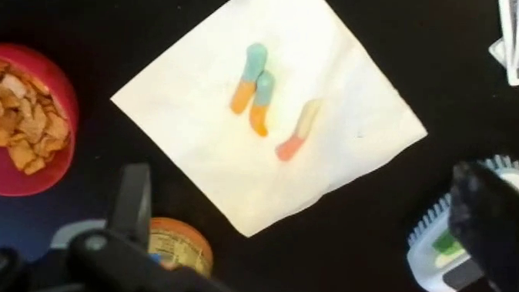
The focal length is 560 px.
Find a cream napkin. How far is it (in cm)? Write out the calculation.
Position in the image: (203, 142)
Endpoints: (190, 180), (358, 41)
Size in the image = √((358 − 190)² + (180 − 41)²) = 218 px
Physical size ≈ 17.1 cm
Depth = focal length × physical size ÷ size in the image = 560 × 17.1 ÷ 218 = 43.9 cm
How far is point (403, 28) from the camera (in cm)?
36.8
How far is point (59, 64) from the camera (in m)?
0.42
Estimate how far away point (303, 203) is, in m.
0.45
